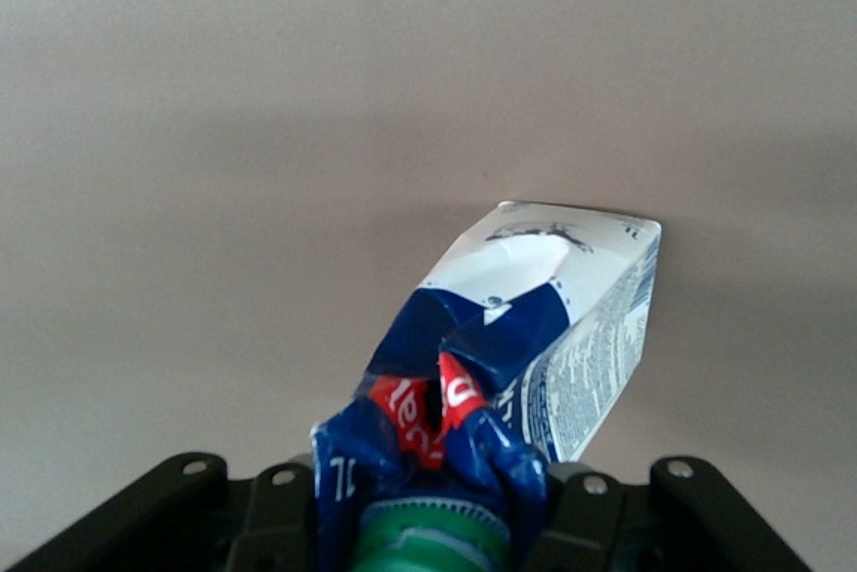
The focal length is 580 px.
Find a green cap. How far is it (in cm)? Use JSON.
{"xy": [412, 538], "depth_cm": 10.0}
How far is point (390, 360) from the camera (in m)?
0.138
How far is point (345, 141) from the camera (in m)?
0.287
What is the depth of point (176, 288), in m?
0.347
